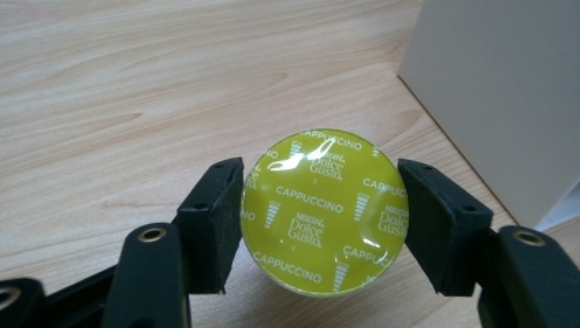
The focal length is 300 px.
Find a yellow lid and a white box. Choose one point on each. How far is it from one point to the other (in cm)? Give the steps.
Yellow lid: at (324, 208), depth ≈ 8.7 cm
White box: at (490, 70), depth ≈ 13.8 cm
Offset across the image ≈ 10.1 cm
Depth offset = 13.8 − 8.7 = 5.1 cm
Distance = √(offset across the image² + depth offset²) = √(10.1² + 5.1²) = 11.3 cm
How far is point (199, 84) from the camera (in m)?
0.199
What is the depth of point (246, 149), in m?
0.170
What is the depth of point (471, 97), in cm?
15.2
